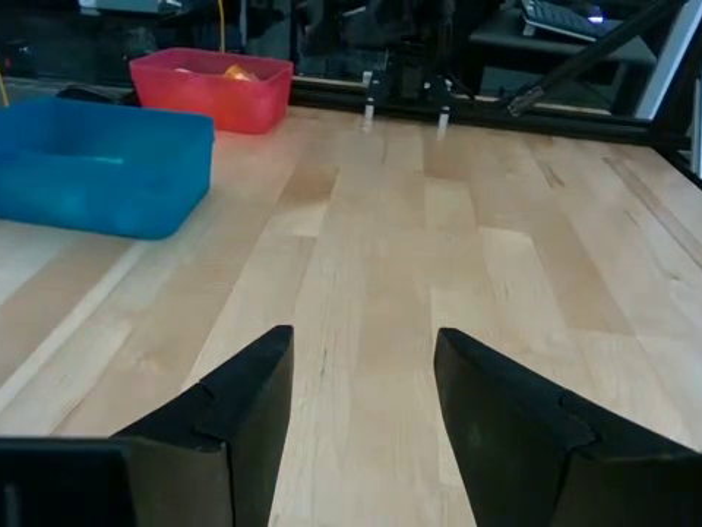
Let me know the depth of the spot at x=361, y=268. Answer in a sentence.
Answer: It's 0.373 metres away.
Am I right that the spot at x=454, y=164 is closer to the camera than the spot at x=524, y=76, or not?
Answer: Yep
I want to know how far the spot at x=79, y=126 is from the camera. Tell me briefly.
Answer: 0.447 metres.
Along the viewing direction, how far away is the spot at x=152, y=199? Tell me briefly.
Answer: 0.352 metres, roughly.
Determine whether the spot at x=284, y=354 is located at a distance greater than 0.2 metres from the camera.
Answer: Nope
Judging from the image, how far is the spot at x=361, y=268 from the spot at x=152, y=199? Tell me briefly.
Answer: ~0.169 metres
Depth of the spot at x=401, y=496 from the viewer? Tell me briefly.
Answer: Somewhere near 0.220 metres.
